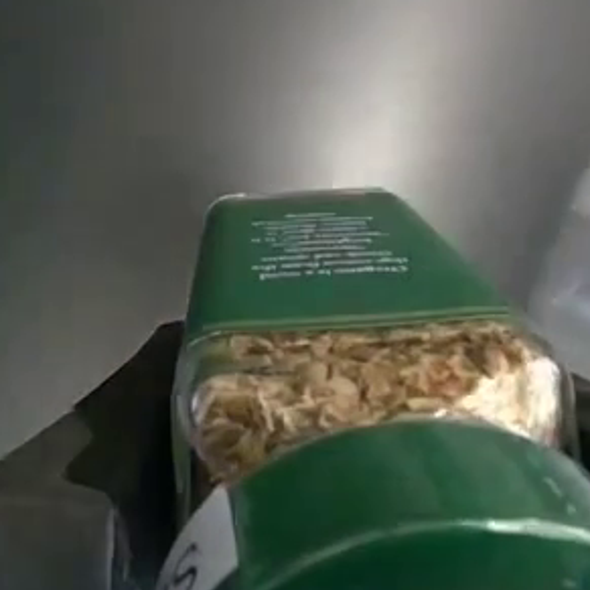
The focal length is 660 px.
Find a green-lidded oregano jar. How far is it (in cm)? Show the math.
Position in the image: (355, 333)
Edge pixels: (180, 359), (506, 304)
Size in pixels = √((506 - 180)² + (359 - 304)²) = 331 px
Actual size ≈ 3.7 cm
Distance = focal length × actual size / size in pixels = 660 × 3.7 / 331 = 7.4 cm
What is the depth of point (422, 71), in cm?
25.0
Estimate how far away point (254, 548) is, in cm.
5.2
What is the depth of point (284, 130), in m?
0.247
